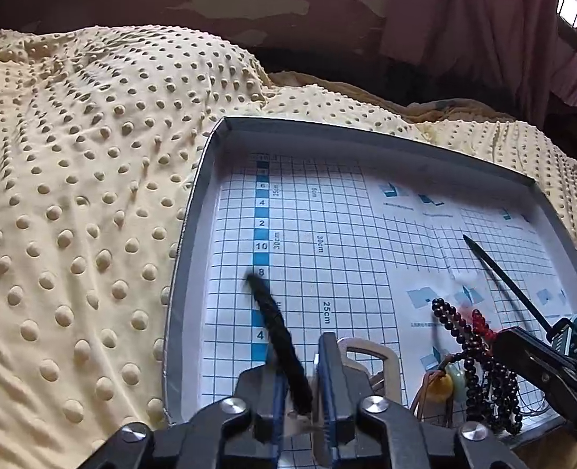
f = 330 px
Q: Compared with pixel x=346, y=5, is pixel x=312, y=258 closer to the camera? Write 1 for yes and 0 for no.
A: 1
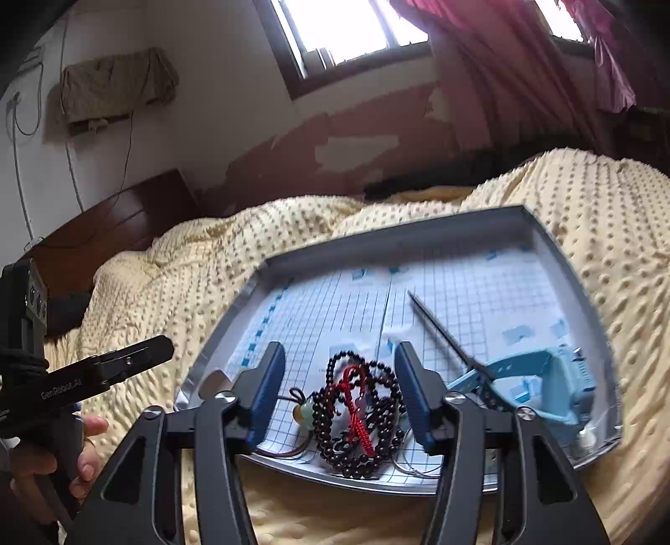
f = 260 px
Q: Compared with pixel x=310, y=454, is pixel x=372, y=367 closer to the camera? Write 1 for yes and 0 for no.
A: 0
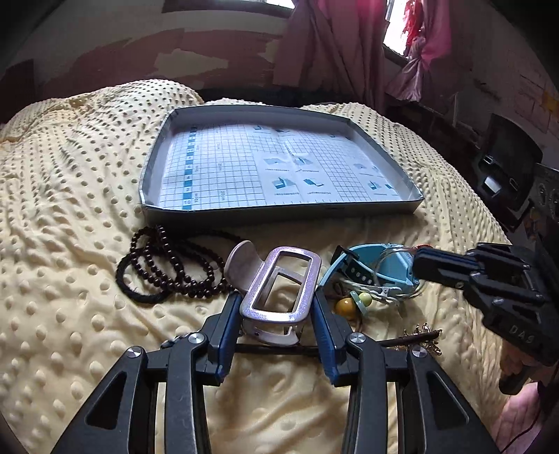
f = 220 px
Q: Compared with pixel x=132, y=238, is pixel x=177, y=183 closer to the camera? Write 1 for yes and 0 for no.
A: 0
